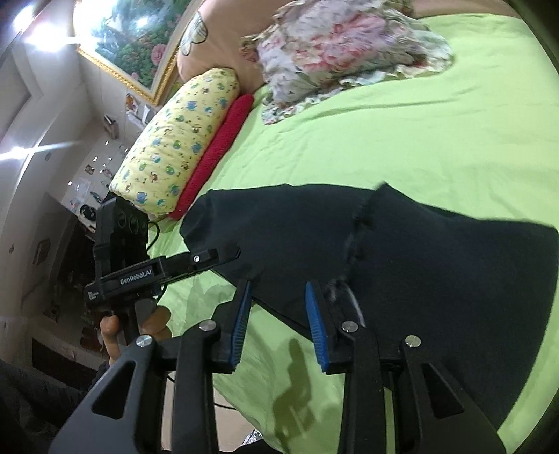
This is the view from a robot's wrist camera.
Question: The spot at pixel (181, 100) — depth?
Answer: 479 millimeters.

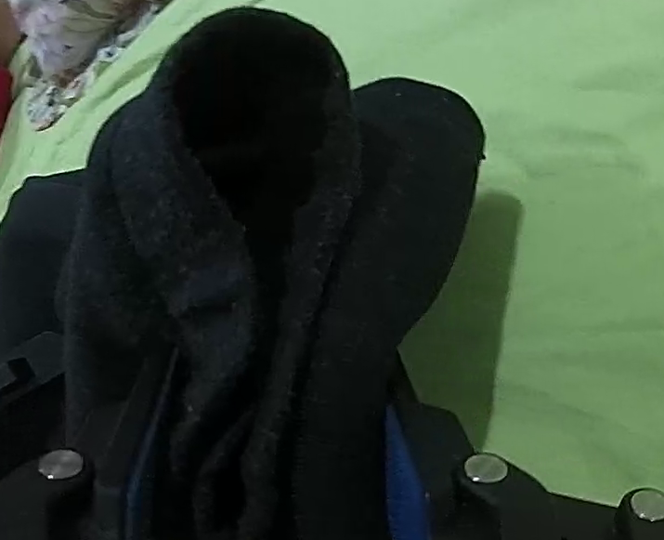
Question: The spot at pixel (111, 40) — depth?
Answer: 472 millimeters.

